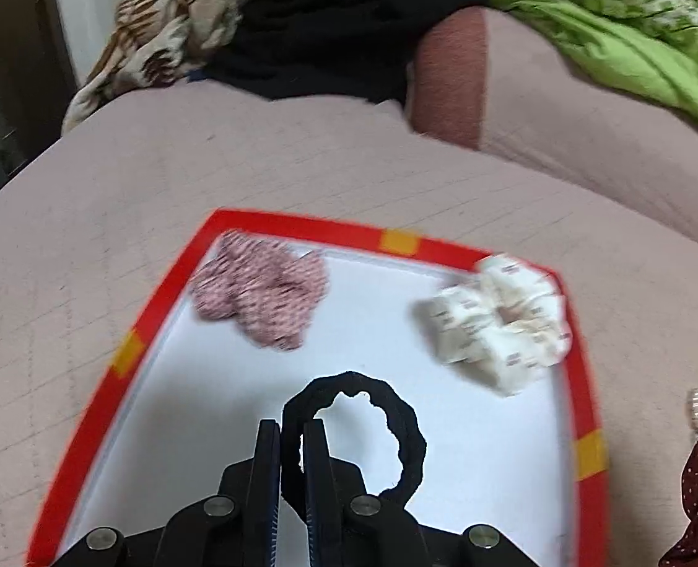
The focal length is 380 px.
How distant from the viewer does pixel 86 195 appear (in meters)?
0.34

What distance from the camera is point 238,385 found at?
0.641 feet

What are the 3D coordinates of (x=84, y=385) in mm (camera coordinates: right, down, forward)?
(-160, 58, 185)

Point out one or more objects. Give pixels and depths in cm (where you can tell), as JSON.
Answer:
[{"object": "cream scrunchie", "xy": [500, 321]}, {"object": "pink patterned scrunchie", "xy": [261, 296], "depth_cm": 20.5}, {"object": "black hair band", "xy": [394, 419]}]

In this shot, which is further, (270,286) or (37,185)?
(37,185)

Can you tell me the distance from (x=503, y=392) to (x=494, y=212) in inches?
8.28

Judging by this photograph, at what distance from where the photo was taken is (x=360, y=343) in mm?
224

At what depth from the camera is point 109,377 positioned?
0.532 feet

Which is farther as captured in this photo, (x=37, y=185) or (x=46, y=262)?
(x=37, y=185)

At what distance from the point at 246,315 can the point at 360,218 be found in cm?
15.9

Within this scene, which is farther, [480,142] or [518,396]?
[480,142]

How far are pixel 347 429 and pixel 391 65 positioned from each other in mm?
533

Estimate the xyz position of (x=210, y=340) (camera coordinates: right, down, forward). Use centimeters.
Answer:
(-8.2, 3.3, 21.4)

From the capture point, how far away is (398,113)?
1.758 ft

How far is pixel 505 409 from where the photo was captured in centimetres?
20.2

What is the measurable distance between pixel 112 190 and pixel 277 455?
368 mm

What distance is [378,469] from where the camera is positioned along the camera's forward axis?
171 millimetres

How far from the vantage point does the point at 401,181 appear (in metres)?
0.38
